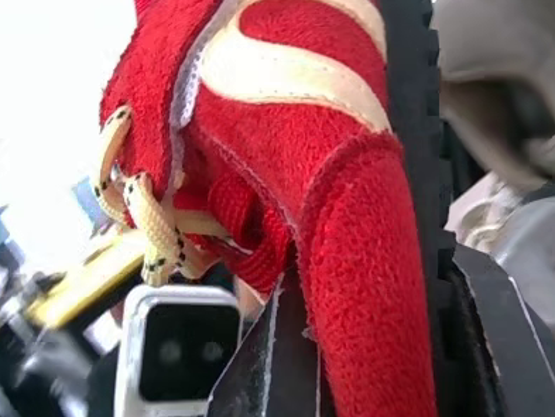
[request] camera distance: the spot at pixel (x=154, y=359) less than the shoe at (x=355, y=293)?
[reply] Nope
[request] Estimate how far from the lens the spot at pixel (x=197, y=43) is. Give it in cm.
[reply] Around 8.5 cm.
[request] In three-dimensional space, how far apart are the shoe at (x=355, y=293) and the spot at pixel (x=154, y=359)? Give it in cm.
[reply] Around 19.4 cm.
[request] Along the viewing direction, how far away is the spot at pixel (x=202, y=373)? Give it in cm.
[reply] Close to 24.0 cm.
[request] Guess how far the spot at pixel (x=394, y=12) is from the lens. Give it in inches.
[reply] I'd say 3.9 in.
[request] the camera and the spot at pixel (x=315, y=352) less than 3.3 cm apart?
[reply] Nope
